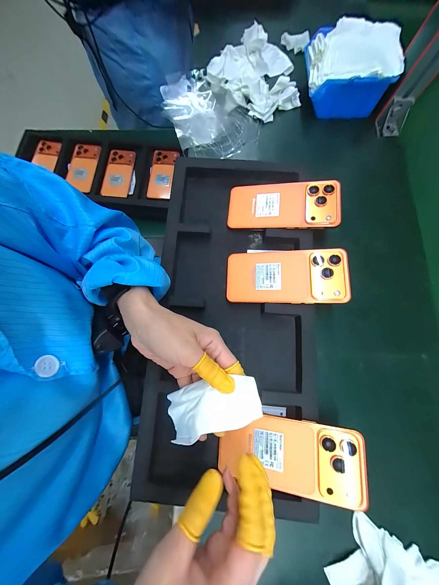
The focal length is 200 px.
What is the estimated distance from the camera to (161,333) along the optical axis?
0.615 feet

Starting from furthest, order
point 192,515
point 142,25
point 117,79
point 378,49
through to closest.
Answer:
point 117,79, point 142,25, point 378,49, point 192,515

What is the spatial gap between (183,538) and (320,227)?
0.354m

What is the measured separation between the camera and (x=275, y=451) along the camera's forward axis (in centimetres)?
24.6

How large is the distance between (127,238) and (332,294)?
278 mm

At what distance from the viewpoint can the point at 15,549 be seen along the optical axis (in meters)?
0.163

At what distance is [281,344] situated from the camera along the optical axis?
292 mm

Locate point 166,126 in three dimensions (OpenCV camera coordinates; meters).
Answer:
(-0.168, -0.527, 0.650)

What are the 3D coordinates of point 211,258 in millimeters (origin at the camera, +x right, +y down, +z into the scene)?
(-13, -54, 327)

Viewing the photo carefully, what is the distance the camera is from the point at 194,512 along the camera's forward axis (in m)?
0.153

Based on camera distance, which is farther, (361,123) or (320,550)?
(361,123)

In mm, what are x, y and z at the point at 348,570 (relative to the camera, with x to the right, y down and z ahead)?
(151, 325, 239)

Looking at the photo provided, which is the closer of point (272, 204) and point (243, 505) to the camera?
point (243, 505)

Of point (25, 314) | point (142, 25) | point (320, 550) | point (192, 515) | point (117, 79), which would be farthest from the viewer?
point (117, 79)

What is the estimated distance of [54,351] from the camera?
0.197 m

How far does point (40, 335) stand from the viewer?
0.189 metres

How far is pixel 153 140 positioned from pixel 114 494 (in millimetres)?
1142

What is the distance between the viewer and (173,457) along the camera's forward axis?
268 mm

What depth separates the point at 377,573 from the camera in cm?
22.5

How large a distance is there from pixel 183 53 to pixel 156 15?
0.344 ft

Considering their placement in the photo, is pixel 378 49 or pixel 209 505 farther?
pixel 378 49

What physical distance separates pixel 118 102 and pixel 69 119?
25.97 inches

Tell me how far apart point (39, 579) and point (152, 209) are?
64.4 cm
